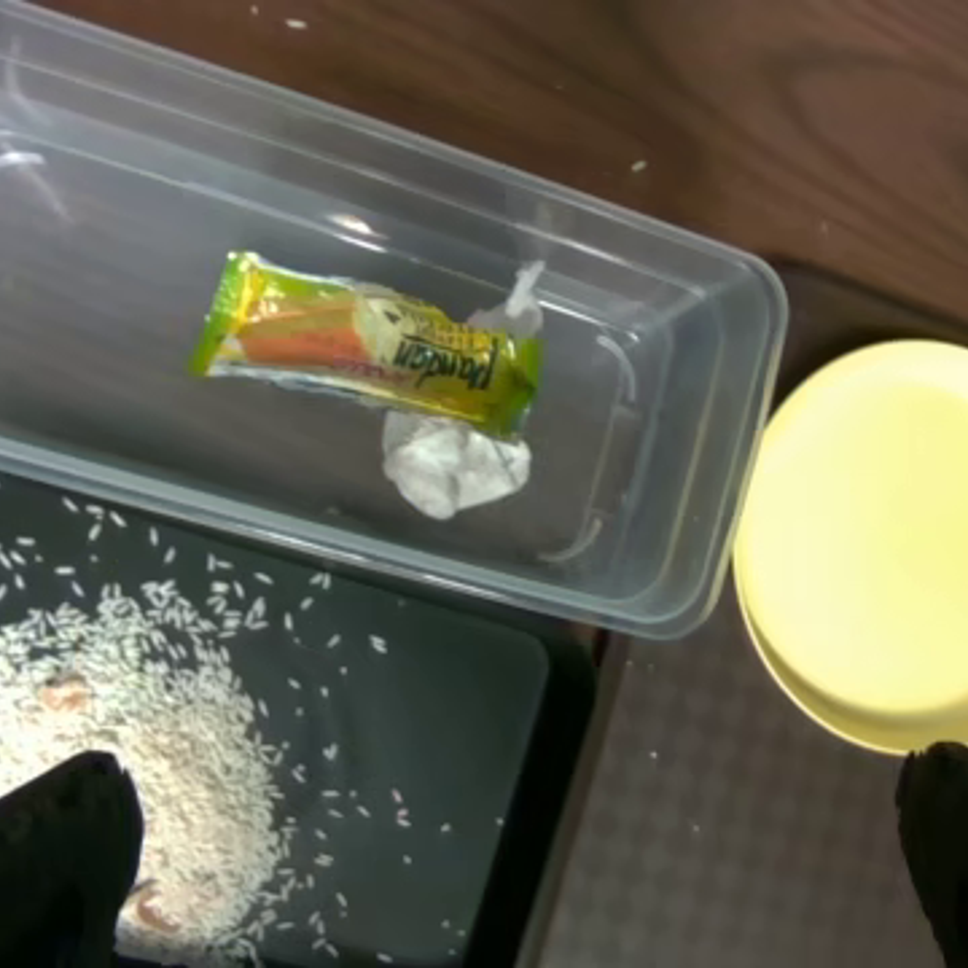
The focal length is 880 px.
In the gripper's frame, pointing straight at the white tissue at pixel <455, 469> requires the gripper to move down.
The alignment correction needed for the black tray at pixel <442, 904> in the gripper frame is 29 mm left and 248 mm down.
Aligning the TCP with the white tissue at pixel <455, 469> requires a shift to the left.
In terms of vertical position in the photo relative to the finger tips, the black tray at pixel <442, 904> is further down.
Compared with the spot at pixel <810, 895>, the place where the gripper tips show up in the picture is higher.
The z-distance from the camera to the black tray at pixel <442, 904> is 368 mm.
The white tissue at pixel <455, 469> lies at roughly 344 mm from the camera.
